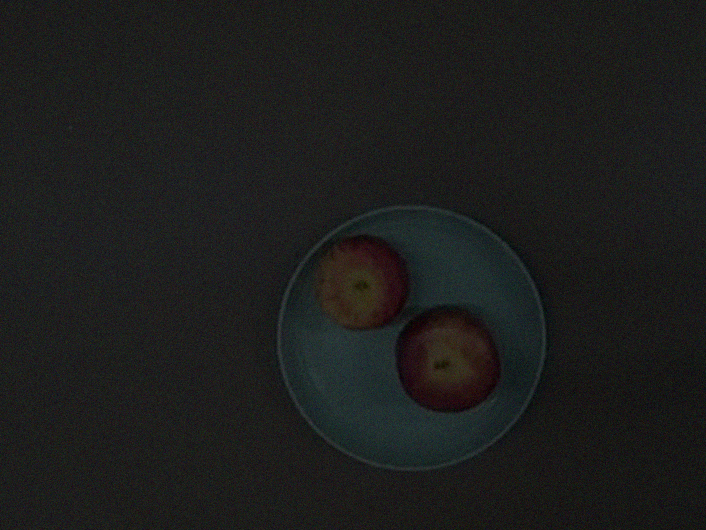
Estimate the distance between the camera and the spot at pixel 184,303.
About 58.3 cm
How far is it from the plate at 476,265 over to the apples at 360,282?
About 9.8 cm
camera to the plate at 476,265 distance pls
About 55.3 cm
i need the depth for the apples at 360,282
About 50.9 cm
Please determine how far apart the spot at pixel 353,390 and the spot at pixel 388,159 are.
About 17.9 cm
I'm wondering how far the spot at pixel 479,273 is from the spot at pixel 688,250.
About 15.8 cm
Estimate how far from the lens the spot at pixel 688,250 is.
About 55.2 cm
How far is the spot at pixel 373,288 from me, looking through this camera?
About 50.9 cm
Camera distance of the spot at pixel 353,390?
About 56.3 cm
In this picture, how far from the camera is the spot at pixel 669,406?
About 55.7 cm
